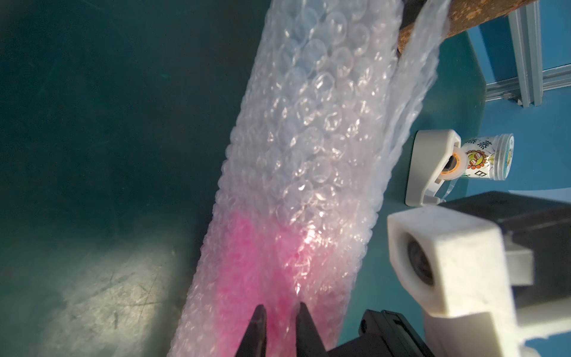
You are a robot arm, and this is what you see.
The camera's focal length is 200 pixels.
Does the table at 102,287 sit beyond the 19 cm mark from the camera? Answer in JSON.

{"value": false}

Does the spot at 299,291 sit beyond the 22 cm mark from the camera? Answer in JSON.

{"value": false}

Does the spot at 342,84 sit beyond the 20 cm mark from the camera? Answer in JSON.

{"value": false}

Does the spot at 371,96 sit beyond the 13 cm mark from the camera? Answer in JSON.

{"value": false}

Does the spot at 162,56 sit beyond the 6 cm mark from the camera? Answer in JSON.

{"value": true}

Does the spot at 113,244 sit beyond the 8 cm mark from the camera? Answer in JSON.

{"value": true}

